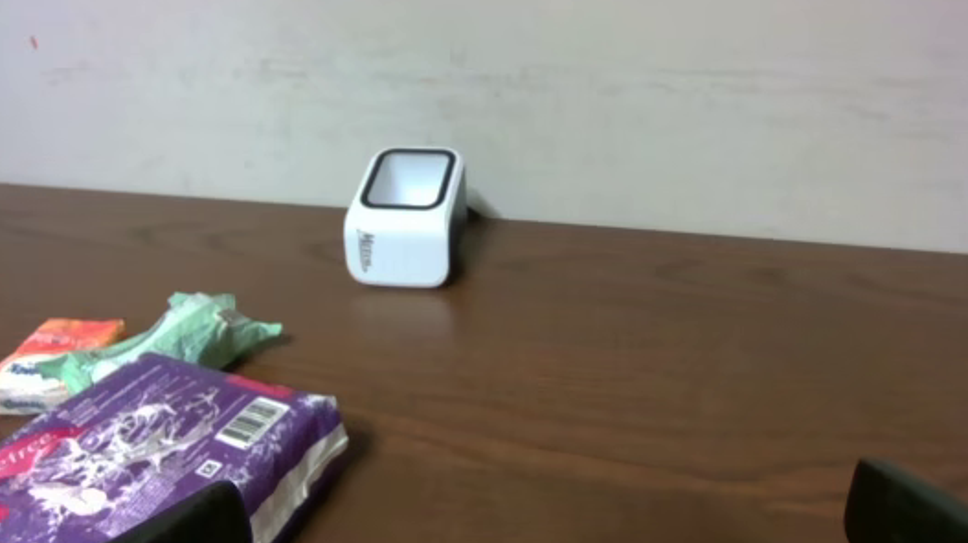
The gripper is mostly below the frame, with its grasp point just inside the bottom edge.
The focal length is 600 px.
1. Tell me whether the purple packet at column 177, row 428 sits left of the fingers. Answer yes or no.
yes
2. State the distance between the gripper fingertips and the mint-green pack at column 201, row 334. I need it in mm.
351mm
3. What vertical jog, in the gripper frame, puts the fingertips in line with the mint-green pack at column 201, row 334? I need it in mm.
100mm down
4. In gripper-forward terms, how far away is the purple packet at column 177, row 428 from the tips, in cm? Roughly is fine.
15cm
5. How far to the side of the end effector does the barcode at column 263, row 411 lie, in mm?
128mm left
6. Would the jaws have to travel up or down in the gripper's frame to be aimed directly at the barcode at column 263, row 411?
down
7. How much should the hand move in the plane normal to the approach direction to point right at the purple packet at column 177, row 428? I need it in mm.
160mm left; 88mm down
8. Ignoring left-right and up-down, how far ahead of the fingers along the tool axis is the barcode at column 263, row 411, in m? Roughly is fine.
0.16m
